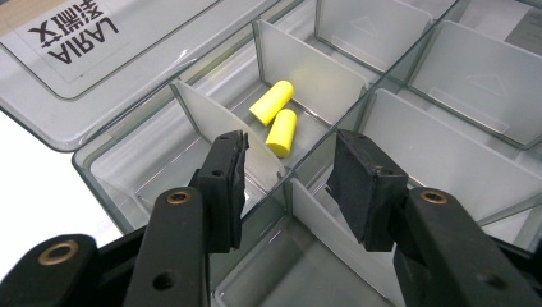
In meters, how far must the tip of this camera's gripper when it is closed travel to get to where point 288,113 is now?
0.034

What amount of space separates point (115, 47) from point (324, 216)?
0.616 feet

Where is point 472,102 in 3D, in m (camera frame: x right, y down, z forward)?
(0.098, -0.025, 0.133)

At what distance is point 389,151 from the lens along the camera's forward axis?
0.405ft

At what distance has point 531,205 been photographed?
0.089 m

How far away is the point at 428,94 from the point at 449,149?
62 mm

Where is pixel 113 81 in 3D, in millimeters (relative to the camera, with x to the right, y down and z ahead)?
(-101, -46, 176)

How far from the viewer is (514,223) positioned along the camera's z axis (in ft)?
0.383

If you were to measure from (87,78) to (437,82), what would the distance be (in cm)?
20.9

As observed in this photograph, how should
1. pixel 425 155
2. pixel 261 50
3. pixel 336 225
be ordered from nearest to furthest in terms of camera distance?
pixel 336 225, pixel 425 155, pixel 261 50

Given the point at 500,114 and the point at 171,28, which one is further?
the point at 171,28

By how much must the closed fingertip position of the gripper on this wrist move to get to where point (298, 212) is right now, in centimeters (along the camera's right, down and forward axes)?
(0.1, 2.2, 0.1)

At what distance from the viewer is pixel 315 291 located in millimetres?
110

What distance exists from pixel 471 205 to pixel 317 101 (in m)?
0.078

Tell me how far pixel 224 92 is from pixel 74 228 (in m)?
0.102

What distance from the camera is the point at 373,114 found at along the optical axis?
0.113 meters

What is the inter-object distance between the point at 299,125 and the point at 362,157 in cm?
8.0

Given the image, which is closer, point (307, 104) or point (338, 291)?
point (338, 291)

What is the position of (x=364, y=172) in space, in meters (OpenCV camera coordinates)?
(0.022, 0.004, 0.066)

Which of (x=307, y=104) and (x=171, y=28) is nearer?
(x=307, y=104)

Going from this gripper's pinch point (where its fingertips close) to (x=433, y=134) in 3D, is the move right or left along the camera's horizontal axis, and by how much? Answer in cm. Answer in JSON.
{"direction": "right", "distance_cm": 4.8}

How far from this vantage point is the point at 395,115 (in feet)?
0.345

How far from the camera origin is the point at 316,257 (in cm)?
11.6

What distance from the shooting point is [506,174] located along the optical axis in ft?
0.289

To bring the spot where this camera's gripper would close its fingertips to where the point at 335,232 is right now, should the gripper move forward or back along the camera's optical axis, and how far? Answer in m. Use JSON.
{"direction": "back", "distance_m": 0.020}

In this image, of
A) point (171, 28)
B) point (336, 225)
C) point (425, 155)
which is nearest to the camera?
point (336, 225)

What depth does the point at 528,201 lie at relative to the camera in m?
0.089
